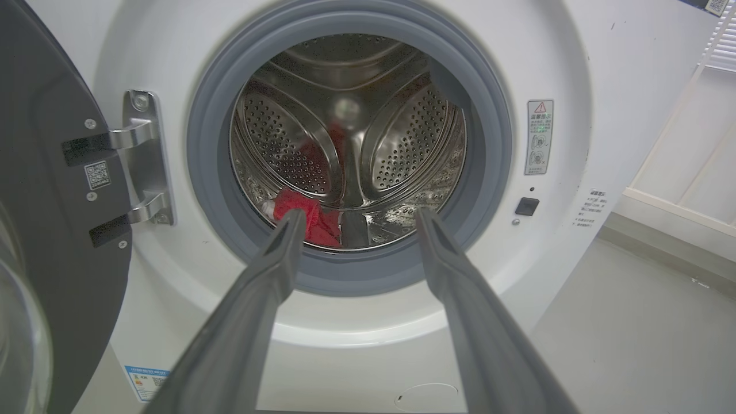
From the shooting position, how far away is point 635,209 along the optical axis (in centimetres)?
145.2

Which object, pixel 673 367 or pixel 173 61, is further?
pixel 673 367

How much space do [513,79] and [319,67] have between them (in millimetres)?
438

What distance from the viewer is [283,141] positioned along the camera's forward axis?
680 millimetres

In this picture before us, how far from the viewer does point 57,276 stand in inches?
8.28

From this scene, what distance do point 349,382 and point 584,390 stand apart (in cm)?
60.3

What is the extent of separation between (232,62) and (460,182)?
0.287 m

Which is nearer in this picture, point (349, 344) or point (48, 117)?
point (48, 117)

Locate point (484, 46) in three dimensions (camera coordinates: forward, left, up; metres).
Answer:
(0.251, -0.107, 0.138)

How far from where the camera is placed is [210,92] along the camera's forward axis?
0.256 metres

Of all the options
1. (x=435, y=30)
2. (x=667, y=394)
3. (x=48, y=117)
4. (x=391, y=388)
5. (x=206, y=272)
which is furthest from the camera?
(x=667, y=394)

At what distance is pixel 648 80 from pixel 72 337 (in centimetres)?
57.4

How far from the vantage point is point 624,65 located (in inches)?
9.75

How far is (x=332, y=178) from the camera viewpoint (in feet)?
2.395

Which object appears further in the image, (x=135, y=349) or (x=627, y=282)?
(x=627, y=282)

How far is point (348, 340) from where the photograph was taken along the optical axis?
0.416 m

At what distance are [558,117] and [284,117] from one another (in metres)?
0.540

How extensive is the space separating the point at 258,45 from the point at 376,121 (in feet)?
1.476

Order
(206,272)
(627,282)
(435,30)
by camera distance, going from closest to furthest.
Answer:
(435,30) → (206,272) → (627,282)

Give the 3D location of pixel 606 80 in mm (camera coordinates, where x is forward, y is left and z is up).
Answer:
(253, -223, 111)

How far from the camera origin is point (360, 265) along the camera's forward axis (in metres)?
0.418

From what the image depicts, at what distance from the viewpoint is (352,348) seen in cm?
41.8

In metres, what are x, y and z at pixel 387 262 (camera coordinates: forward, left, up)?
(0.411, -0.031, -0.091)
